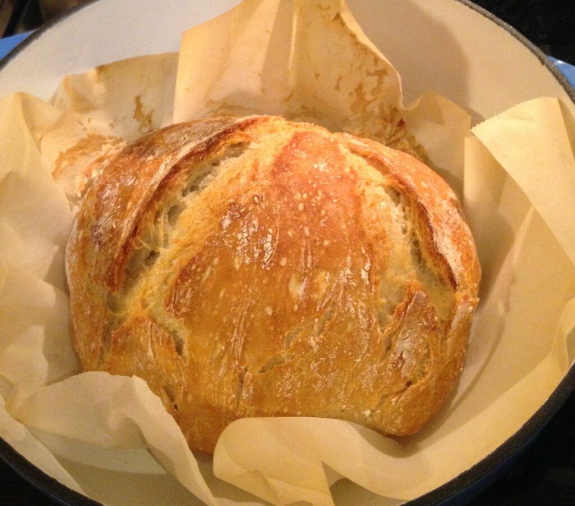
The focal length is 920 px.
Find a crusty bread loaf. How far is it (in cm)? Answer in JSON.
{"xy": [273, 277], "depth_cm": 42.5}
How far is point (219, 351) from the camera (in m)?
0.425
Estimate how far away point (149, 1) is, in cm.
51.5
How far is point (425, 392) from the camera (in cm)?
43.5
